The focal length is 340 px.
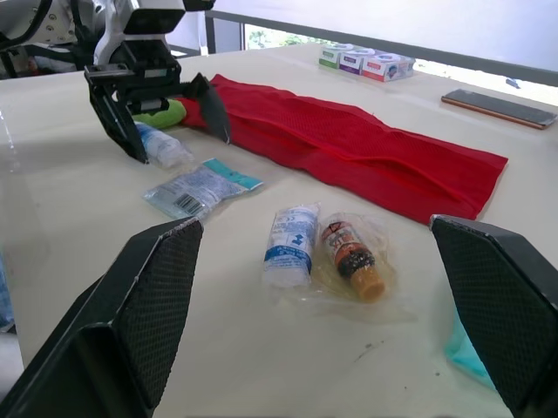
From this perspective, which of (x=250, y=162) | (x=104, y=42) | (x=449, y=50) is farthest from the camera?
(x=449, y=50)

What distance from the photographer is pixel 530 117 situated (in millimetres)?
493

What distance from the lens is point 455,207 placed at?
0.301 metres

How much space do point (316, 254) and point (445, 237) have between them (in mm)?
158

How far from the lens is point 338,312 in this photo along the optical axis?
217 mm

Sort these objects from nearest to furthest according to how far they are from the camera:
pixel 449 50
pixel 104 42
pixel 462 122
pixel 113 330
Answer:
pixel 113 330 → pixel 104 42 → pixel 462 122 → pixel 449 50

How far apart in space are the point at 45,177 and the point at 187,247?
33.5cm

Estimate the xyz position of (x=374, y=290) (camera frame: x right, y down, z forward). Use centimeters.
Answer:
(6.0, 5.3, 22.1)

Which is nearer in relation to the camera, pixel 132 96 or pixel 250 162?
pixel 132 96

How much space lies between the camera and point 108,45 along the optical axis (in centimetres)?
27.6

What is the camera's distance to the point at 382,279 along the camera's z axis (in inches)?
8.81

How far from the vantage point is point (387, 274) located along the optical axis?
0.235 meters

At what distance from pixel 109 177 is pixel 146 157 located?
4.02 inches

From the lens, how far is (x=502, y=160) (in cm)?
37.9

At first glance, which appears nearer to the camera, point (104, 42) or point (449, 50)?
point (104, 42)

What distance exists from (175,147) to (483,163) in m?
0.332

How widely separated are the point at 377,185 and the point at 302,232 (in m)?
0.121

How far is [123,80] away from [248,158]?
15.0 centimetres

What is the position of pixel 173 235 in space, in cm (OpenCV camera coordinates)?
(-2.7, 0.7, 8.3)

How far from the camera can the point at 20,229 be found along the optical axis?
27.5 centimetres

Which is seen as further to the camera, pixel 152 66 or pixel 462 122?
pixel 462 122

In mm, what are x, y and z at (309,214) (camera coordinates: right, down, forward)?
(20, 5, 262)

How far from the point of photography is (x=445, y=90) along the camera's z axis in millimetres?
611
